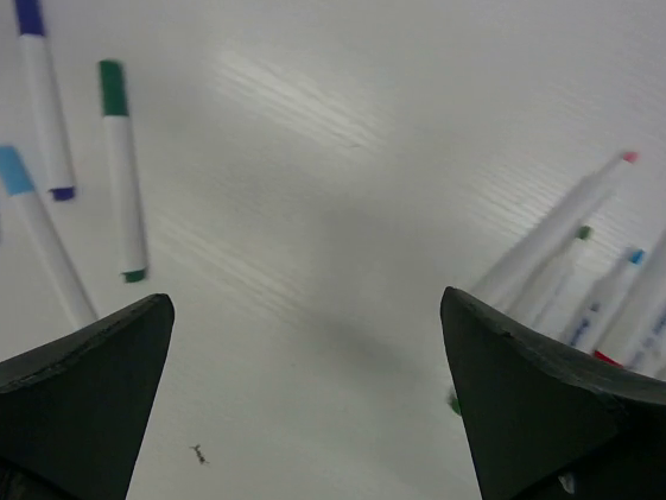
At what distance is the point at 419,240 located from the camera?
0.241 meters

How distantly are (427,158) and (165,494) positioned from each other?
0.247 metres

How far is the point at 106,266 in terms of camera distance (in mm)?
267

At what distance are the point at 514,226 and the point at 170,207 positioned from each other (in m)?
0.182

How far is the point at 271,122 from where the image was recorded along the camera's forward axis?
0.800 ft

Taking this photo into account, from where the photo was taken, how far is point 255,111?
0.801ft

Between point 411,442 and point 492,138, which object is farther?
point 411,442

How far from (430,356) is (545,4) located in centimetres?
18.1

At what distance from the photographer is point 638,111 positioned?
22.0 centimetres

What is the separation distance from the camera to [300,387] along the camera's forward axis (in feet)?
0.851

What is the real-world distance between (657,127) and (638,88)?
0.020 metres

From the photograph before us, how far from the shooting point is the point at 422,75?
23.1cm

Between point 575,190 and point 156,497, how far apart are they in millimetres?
291

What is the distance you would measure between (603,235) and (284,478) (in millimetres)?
213

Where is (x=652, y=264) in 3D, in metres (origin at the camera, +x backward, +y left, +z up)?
(-0.227, -0.153, -0.007)

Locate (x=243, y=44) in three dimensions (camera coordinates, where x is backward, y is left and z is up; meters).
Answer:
(-0.240, 0.046, 0.107)

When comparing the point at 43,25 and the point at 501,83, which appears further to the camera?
the point at 43,25

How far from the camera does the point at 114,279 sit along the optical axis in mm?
267

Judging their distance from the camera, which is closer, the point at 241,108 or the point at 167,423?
the point at 241,108

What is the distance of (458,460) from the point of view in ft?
0.828

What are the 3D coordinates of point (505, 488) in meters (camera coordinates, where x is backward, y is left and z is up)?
(-0.101, -0.037, -0.051)
